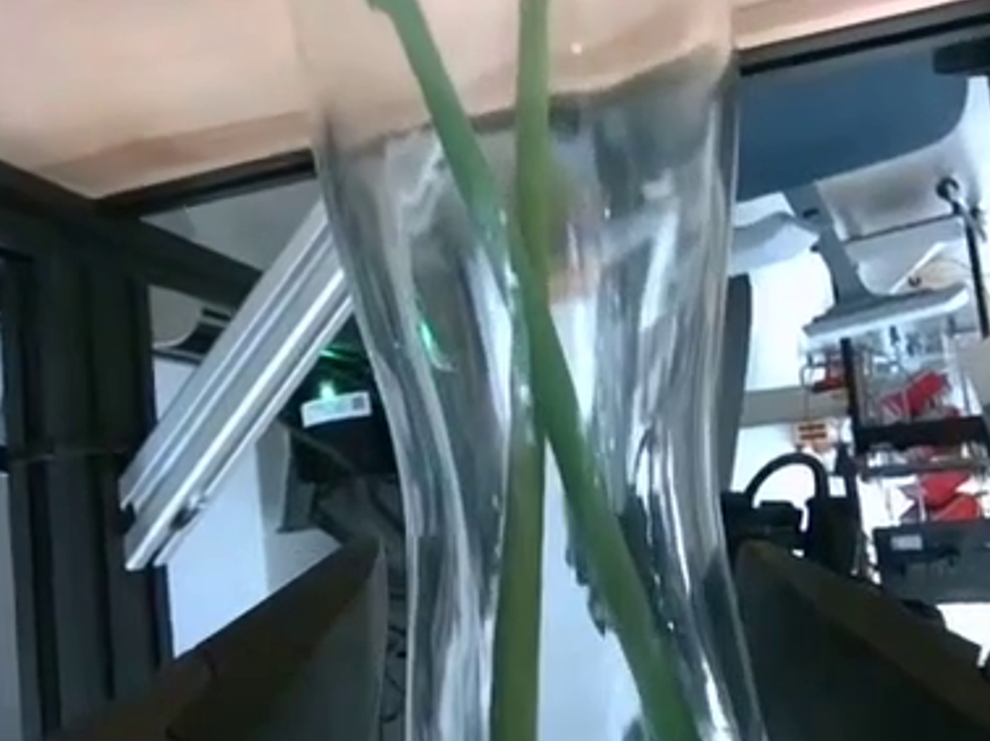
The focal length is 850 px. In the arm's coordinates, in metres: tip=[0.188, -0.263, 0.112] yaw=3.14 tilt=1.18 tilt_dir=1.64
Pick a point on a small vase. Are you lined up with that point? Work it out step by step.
Small vase: pixel (551, 409)
Where the gripper would land if it went straight down: (565, 574)
Gap right in the picture: about 0.002 m
Gap up in the picture: about -0.006 m (measured in the arm's xy plane; from this camera angle, the point appears above the landing spot)
Picture right, in the arm's axes = (cos(yaw), sin(yaw)) = (cos(3.14), sin(3.14)) = (-1.000, 0.002)
Picture up, in the arm's axes = (-sin(yaw), cos(yaw)) = (-0.002, -1.000)
Move = gap right * picture right + gap up * picture up = 0.002 * (-1.000, 0.002) + (-0.006) * (-0.002, -1.000) = (-0.002, 0.006) m
Target = tip + move = (0.188, -0.263) + (-0.002, 0.006) = (0.186, -0.257) m
Distance to move = sqrt((-0.002)^2 + 0.006^2) = 0.006 m
Lined up (within 0.02 m)? 0.006 < 0.02, so yes
